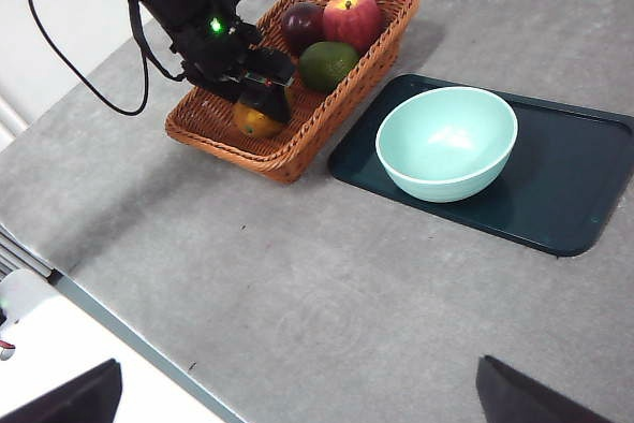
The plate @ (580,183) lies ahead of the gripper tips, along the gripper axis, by 317 mm.
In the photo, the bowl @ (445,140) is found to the right of the gripper.
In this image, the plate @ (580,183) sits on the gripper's right.
